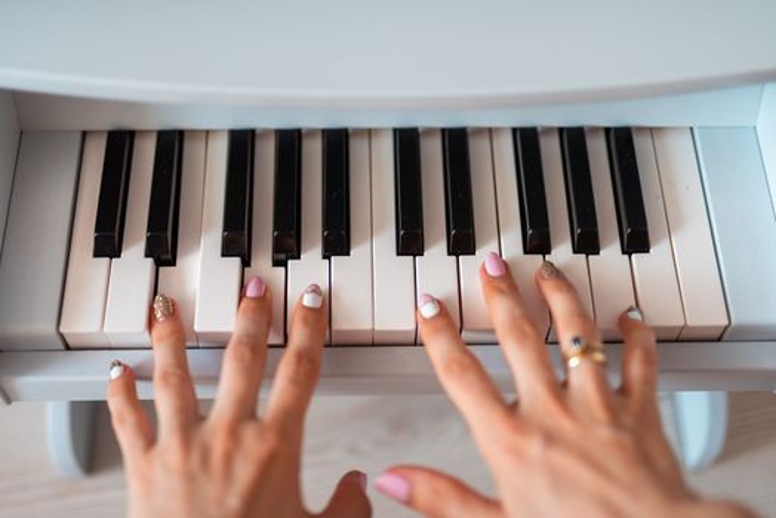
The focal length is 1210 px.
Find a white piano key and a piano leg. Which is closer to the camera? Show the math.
White piano key: at (82, 259), depth ≈ 65.5 cm
Piano leg: at (699, 426), depth ≈ 82.3 cm
Comparison: 65.5 < 82.3
Closer: white piano key
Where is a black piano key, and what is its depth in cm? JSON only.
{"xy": [288, 197], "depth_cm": 66.0}
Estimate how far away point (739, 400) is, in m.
0.862
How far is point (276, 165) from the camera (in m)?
0.671
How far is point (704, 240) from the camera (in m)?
0.664
